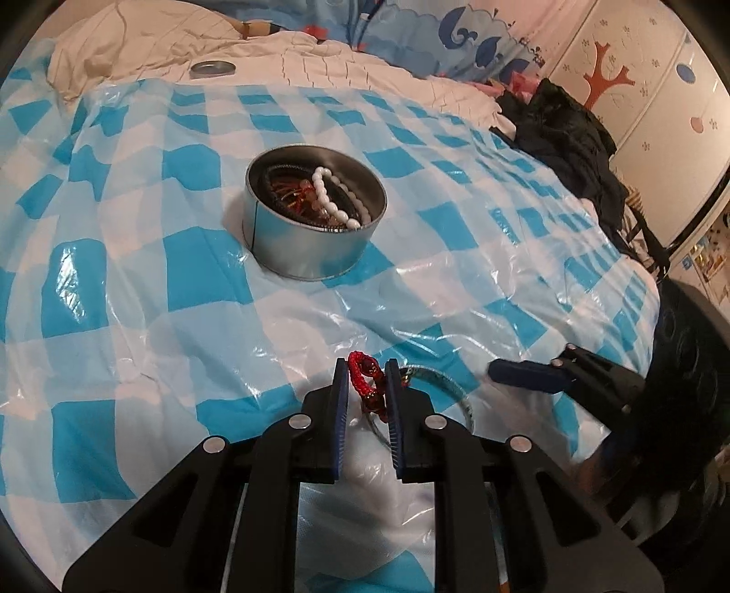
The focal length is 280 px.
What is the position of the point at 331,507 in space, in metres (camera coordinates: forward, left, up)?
(0.094, 0.013, -0.088)

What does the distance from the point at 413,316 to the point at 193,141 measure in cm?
24.5

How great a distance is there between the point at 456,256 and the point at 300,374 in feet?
0.541

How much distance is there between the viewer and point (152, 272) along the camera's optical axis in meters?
0.133

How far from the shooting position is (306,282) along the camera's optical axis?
181 mm

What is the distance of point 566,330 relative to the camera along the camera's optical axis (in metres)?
0.222

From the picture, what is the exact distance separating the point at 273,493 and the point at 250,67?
697 mm

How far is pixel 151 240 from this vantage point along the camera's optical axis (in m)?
0.139

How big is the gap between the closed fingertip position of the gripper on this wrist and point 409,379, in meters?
0.046

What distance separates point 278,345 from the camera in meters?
0.149

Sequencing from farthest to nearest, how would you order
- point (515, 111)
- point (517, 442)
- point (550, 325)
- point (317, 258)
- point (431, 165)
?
point (515, 111)
point (431, 165)
point (550, 325)
point (317, 258)
point (517, 442)

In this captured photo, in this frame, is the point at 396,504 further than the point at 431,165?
No

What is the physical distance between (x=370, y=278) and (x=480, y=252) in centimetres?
12.4

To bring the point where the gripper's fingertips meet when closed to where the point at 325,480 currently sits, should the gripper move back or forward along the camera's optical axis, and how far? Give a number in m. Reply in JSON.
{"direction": "back", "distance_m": 0.067}

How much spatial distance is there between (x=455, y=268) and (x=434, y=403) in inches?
4.60

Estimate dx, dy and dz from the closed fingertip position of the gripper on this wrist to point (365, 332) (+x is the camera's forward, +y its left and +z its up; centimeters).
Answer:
(4.4, -0.2, 1.3)

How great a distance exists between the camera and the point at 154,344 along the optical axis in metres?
0.119

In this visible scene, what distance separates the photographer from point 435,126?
1.533 ft

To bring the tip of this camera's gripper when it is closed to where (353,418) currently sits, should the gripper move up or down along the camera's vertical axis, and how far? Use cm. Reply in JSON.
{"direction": "down", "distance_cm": 2.6}

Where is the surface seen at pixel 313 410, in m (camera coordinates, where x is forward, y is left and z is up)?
(0.086, 0.016, -0.037)

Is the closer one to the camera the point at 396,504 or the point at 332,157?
the point at 396,504

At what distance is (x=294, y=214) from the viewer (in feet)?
0.539

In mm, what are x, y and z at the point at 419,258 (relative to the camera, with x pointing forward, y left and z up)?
(218, -45, 30)

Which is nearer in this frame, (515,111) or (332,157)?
(332,157)

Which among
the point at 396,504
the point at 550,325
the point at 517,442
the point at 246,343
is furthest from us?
the point at 550,325

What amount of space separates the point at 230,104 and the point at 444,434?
42.4 centimetres

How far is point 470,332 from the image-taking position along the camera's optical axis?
19.1cm
